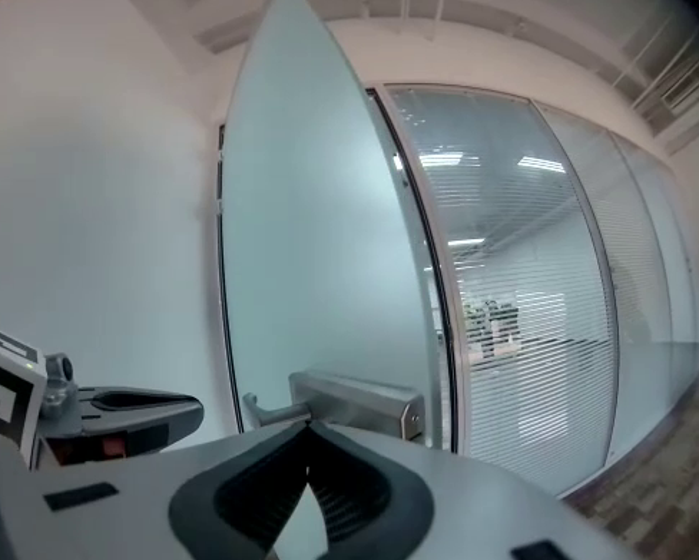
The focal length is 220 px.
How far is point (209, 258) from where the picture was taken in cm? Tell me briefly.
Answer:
Point (209, 258) lies at roughly 81.8 centimetres from the camera.
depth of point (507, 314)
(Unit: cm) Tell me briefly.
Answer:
Point (507, 314) lies at roughly 80.3 centimetres from the camera.
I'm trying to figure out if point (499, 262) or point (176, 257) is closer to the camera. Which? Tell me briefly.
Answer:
From the camera's viewpoint, the closer of point (499, 262) and point (176, 257) is point (176, 257).
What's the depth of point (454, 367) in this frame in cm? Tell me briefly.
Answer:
In camera coordinates, point (454, 367) has a depth of 74.2 centimetres.
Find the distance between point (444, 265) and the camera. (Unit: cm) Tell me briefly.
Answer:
Relative to the camera, point (444, 265) sits at a depth of 81.7 centimetres.
